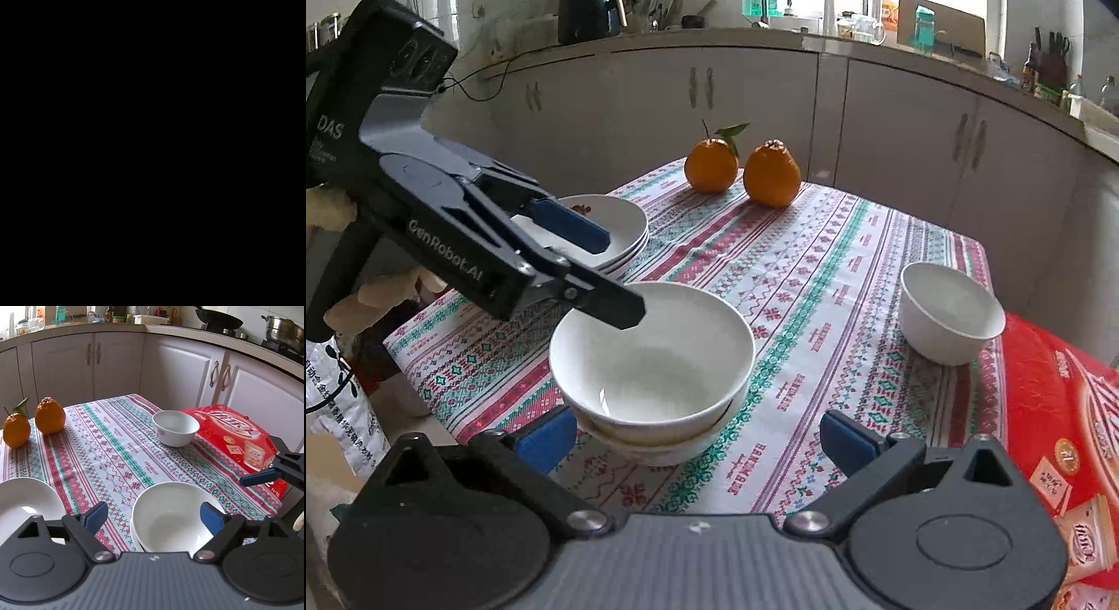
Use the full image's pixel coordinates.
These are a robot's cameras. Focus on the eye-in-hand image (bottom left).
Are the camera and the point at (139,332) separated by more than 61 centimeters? yes
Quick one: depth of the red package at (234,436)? 50.7 centimeters
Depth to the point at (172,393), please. 106.1 centimeters
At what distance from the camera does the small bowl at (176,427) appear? 44.0 centimeters
